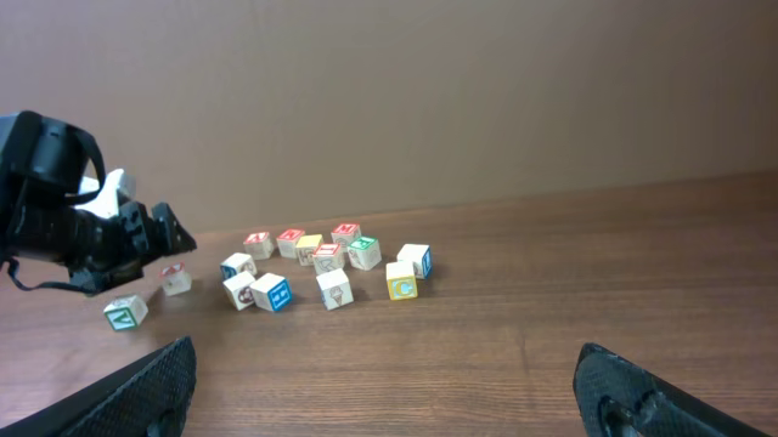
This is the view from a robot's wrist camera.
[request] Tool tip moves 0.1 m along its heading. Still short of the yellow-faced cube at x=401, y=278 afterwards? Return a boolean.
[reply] true
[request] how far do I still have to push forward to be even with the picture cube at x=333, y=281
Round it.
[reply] 29 cm
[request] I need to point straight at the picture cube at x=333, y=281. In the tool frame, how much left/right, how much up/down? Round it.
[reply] left: 6 cm, then down: 17 cm
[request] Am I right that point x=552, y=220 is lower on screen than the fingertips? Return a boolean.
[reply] false
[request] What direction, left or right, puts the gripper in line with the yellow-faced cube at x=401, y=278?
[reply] right
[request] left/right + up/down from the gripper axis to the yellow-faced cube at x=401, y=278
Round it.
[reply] right: 2 cm, then down: 16 cm
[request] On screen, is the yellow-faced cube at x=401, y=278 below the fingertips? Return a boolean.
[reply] false
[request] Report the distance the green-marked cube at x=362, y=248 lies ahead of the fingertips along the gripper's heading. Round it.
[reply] 36 cm
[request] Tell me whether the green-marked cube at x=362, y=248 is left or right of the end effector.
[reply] left
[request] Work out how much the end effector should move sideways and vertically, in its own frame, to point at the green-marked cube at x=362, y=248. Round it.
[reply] left: 3 cm, then down: 17 cm
